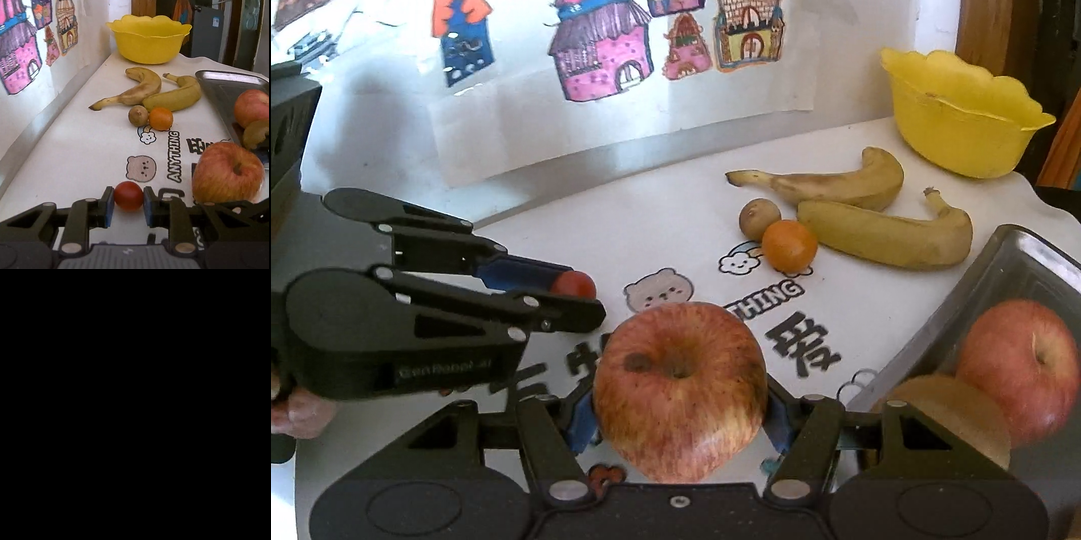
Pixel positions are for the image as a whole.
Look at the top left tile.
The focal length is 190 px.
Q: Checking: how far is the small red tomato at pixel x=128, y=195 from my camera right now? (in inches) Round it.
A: It's roughly 6 in from the lens.
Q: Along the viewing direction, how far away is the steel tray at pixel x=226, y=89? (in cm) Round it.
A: Its depth is about 37 cm.
